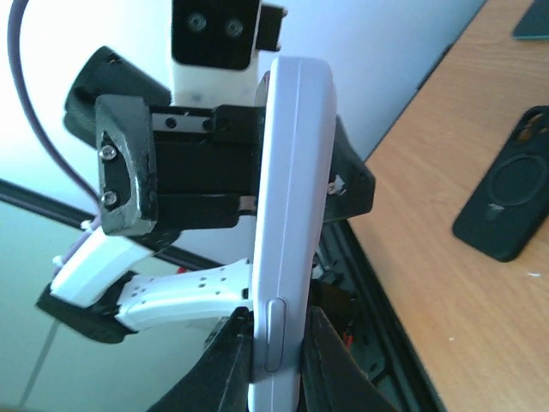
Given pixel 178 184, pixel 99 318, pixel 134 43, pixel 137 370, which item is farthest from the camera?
pixel 137 370

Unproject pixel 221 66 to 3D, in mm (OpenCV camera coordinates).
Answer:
(-28, -72, 176)

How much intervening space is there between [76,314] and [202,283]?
0.540ft

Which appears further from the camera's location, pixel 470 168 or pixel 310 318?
pixel 470 168

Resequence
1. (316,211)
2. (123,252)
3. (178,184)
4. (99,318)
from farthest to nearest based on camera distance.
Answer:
1. (99,318)
2. (123,252)
3. (178,184)
4. (316,211)

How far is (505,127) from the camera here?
36.2cm

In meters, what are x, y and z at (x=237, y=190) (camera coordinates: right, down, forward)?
(-0.021, -0.008, 0.193)

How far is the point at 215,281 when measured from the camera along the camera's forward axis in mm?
409

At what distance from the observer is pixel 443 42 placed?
0.58m

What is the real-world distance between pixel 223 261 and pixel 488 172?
1.913ft

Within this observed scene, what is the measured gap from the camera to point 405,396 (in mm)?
331

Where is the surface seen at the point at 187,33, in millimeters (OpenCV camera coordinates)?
(-42, -83, 162)

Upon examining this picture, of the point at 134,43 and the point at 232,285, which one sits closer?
the point at 232,285

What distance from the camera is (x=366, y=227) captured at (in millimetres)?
513

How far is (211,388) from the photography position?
0.05 meters

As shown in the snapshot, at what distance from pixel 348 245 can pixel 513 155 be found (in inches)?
10.20

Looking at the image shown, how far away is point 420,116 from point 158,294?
45.5 centimetres

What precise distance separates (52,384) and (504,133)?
144.5 cm

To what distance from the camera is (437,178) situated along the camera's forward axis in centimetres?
42.1

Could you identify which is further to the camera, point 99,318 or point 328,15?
point 328,15

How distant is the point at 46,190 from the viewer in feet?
2.15

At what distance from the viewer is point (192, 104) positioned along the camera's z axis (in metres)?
0.19

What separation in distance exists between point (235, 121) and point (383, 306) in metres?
0.33
